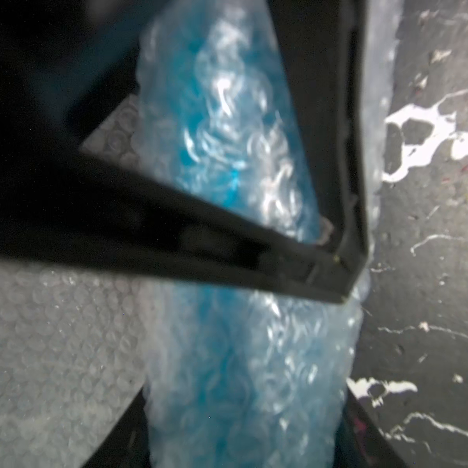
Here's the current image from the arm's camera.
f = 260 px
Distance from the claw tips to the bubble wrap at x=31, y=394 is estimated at 6 in.
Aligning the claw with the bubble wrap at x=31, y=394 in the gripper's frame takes 5 in to the left and 3 in down.
